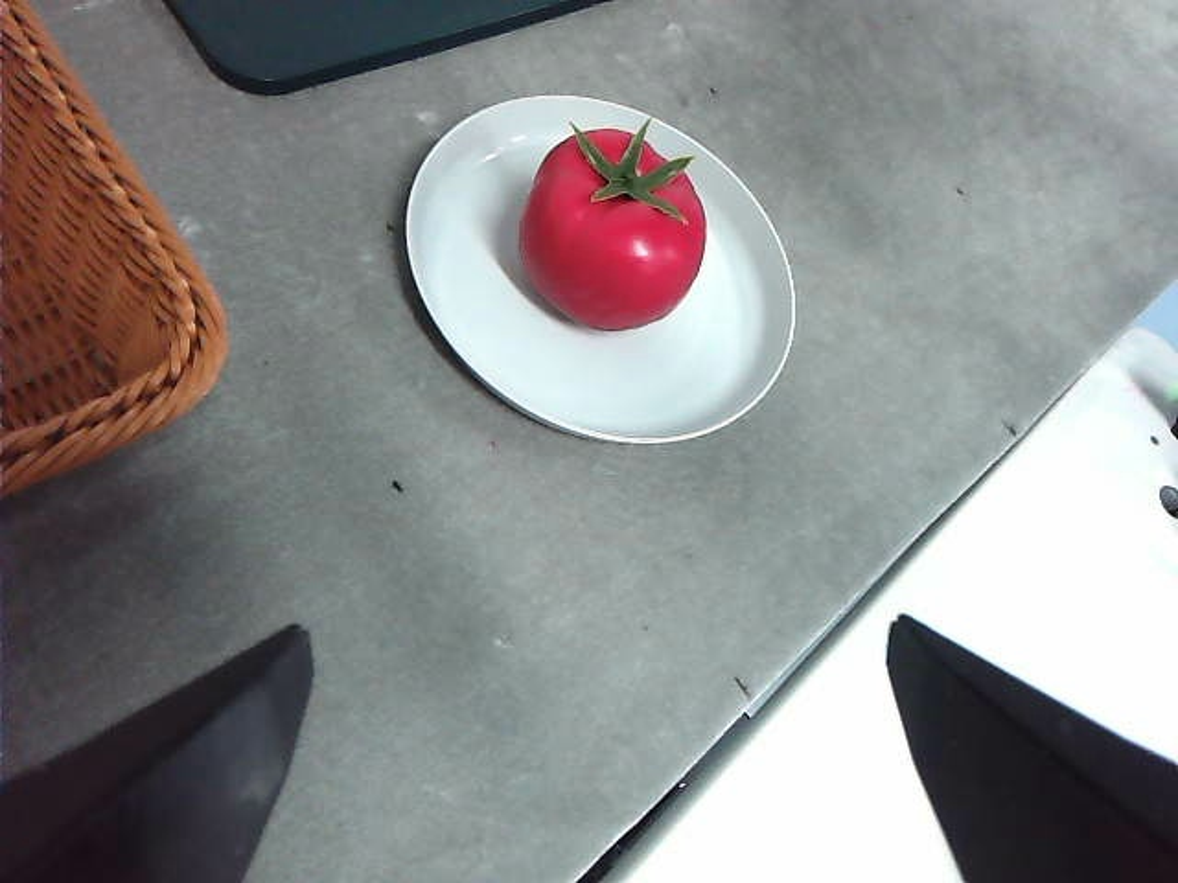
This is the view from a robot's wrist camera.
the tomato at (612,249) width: 8 centimetres.
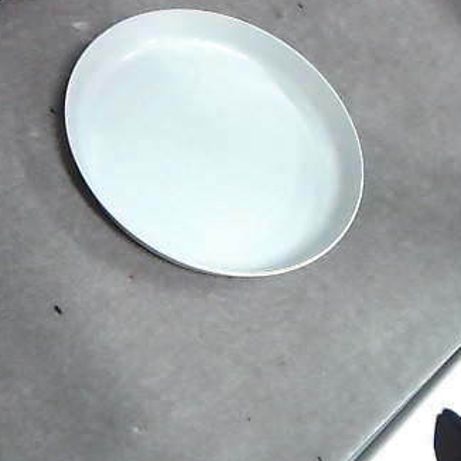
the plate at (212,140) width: 19 centimetres.
